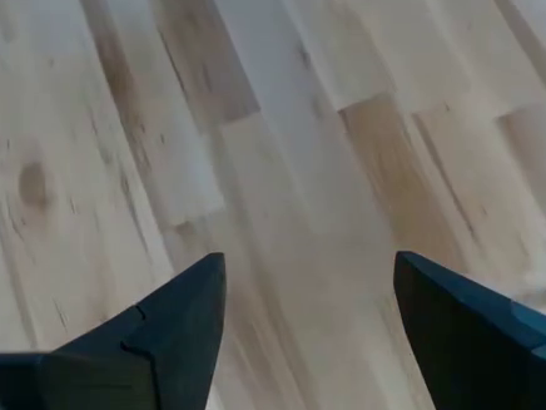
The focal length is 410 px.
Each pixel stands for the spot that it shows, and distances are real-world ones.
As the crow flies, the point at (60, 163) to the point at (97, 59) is 75 mm.
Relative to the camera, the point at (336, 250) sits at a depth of 246 mm.
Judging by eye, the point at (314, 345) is 237 mm from the camera.
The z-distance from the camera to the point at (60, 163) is 259 mm.
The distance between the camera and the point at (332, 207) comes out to 251 mm.
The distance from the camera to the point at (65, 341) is 239 mm.
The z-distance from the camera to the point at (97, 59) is 271 mm.
